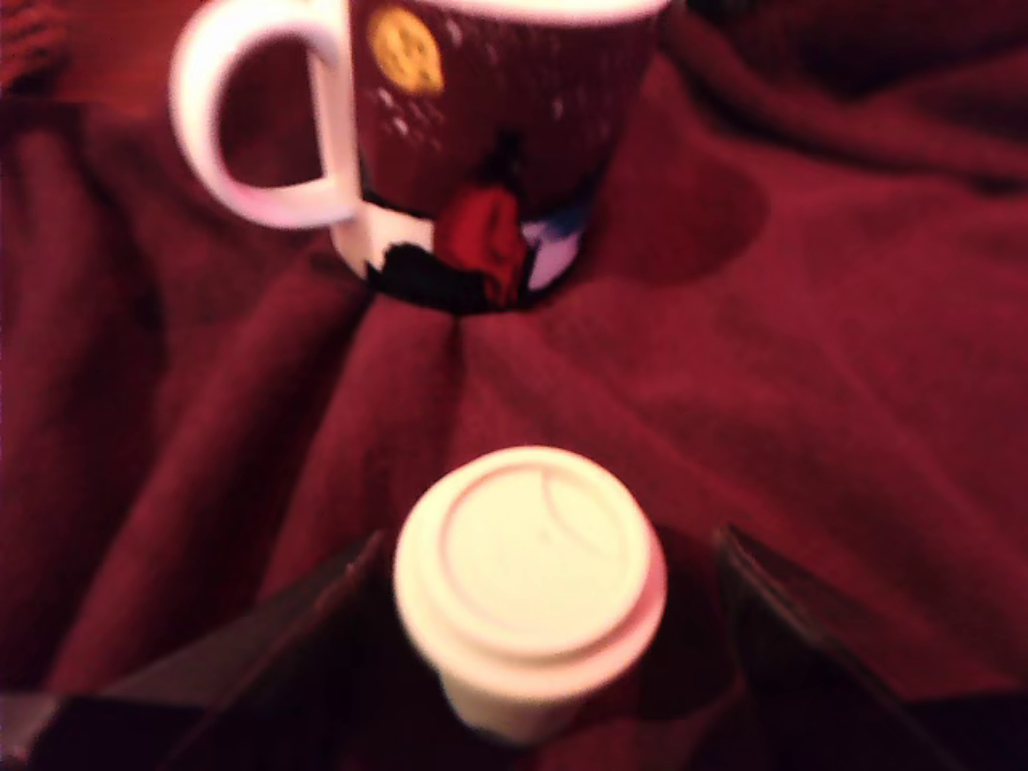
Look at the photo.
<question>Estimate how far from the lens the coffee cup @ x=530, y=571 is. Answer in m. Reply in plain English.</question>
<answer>In this image, the depth of the coffee cup @ x=530, y=571 is roughly 0.092 m.</answer>
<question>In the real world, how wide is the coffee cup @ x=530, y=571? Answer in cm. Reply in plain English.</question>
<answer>The physical width of the coffee cup @ x=530, y=571 comes out to 3.4 cm.</answer>
